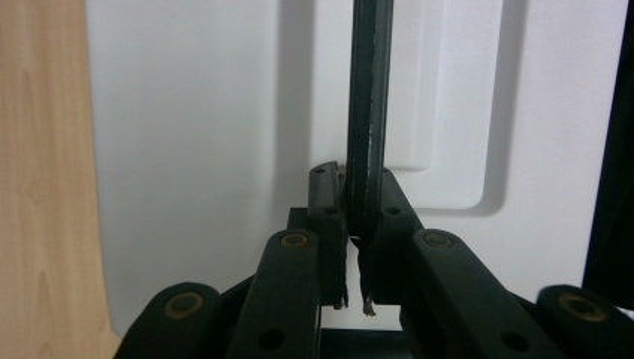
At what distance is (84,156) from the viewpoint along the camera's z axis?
0.281 m

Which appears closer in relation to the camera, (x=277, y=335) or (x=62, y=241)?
(x=277, y=335)

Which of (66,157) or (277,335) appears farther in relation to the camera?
(66,157)

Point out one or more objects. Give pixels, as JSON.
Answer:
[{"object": "thin dark handle", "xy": [367, 112]}, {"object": "white lid", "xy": [195, 150]}]

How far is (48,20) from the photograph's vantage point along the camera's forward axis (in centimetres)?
26.2

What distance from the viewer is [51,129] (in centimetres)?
27.6

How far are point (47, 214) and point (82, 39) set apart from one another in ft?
0.514

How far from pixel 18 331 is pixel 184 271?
0.277 meters

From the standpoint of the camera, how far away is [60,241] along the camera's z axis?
0.294m

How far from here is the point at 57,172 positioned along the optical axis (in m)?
0.283

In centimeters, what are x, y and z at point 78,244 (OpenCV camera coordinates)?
(-21.9, 5.9, 29.5)

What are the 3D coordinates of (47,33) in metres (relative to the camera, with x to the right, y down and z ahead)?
(-0.221, -0.119, 0.263)

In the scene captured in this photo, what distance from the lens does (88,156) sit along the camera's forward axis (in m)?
0.281

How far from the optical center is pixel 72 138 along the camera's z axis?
0.278 meters

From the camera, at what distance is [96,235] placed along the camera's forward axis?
0.965 feet

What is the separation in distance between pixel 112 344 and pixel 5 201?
16.4 centimetres

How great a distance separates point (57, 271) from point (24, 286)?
3.4 cm
